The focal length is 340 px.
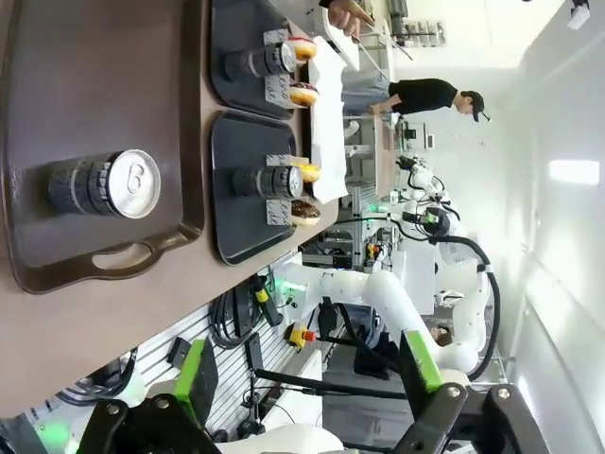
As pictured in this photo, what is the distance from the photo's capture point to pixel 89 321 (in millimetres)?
311

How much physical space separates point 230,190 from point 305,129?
390mm

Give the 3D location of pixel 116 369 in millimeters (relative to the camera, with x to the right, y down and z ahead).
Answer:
(-297, 221, 462)

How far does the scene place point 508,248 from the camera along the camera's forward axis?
14.696 feet

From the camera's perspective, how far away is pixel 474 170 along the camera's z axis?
14.646 ft

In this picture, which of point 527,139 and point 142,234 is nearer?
point 142,234

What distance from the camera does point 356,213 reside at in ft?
9.98

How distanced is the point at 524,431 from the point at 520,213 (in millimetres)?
5230

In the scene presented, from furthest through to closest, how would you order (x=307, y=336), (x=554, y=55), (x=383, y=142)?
(x=554, y=55) > (x=383, y=142) > (x=307, y=336)

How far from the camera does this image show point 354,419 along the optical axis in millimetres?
2987

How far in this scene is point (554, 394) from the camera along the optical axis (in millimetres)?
2742

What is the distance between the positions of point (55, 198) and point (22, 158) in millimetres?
52

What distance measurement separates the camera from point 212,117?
1.666 ft

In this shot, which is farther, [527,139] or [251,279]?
[527,139]

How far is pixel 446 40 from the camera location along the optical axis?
3814 millimetres

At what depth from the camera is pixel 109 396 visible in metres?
0.43

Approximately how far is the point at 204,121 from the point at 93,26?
0.23 m

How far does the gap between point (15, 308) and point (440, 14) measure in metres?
4.95

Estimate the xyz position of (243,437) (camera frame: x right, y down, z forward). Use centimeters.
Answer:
(-17.2, 60.3, 86.9)

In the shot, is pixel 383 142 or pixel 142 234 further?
pixel 383 142

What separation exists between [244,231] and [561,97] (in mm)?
4250

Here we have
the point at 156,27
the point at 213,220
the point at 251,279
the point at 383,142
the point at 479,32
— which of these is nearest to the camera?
the point at 156,27

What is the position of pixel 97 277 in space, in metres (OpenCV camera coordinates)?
(-0.206, 0.047, 0.302)
